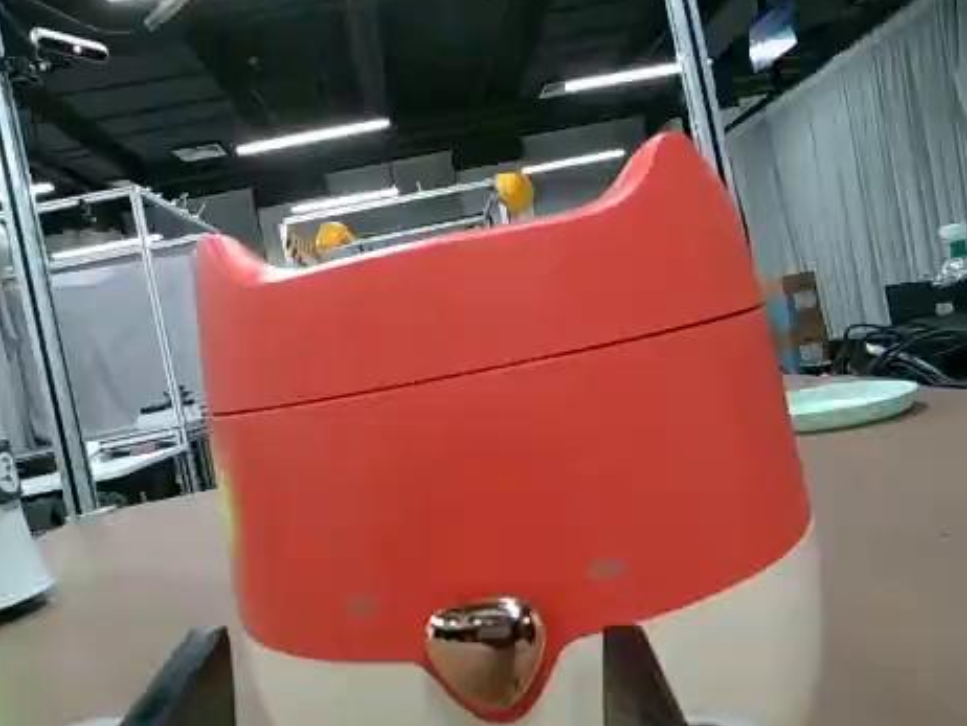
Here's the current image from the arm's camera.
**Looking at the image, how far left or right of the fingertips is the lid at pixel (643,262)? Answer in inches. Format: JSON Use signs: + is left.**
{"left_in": -1.9}

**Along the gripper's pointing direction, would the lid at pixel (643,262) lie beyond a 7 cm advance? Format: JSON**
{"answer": false}

